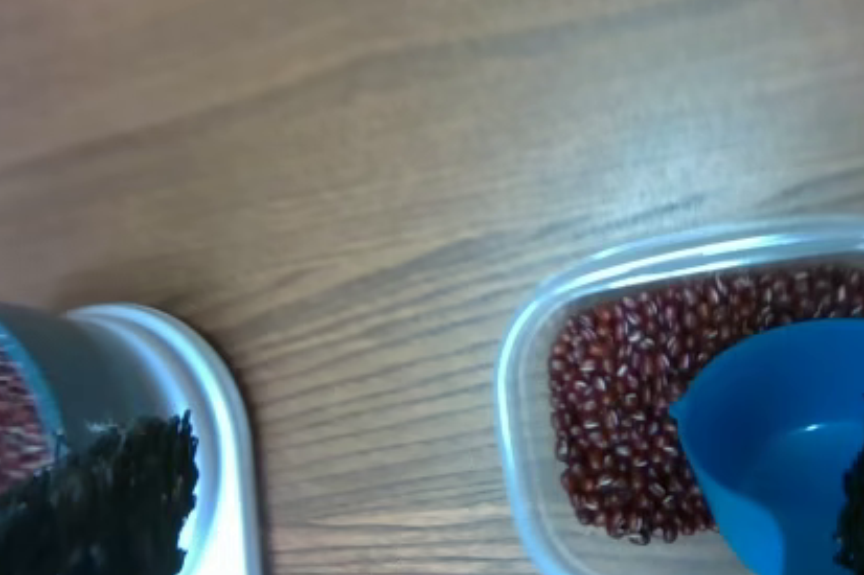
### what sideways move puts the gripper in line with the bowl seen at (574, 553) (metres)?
right by 0.015

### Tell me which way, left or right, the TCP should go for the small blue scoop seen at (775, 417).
right

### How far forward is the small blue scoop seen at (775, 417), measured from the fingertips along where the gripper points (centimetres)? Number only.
11.4

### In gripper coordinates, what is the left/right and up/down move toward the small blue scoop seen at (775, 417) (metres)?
right by 0.085 / down by 0.095

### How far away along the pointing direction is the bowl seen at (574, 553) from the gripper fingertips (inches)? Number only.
3.4

